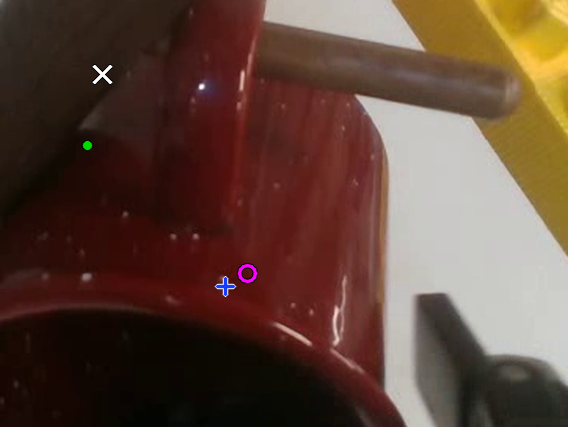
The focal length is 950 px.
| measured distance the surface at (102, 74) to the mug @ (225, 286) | 41 millimetres |
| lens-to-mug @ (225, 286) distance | 149 millimetres |
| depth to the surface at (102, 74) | 156 millimetres |
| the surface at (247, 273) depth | 151 millimetres |
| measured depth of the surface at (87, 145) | 178 millimetres |
